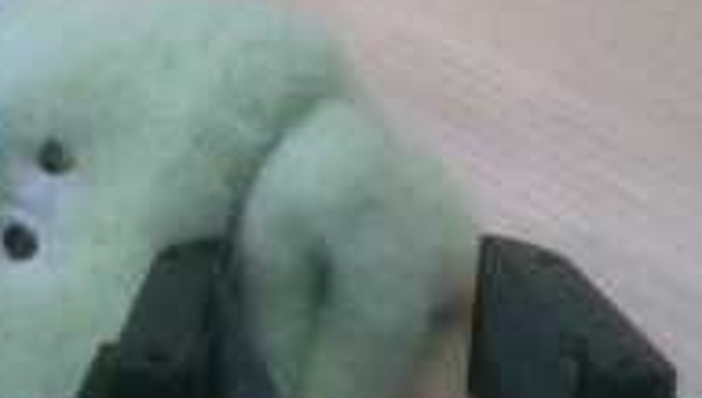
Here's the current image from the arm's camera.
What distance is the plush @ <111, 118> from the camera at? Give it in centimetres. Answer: about 8.8 centimetres
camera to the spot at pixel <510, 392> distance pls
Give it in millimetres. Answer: about 86 millimetres
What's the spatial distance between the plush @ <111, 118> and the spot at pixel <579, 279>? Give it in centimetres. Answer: about 5.4 centimetres
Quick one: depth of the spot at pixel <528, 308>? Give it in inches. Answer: about 3.2 inches
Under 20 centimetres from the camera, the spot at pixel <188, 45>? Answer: yes
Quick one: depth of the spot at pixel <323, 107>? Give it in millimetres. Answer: about 91 millimetres
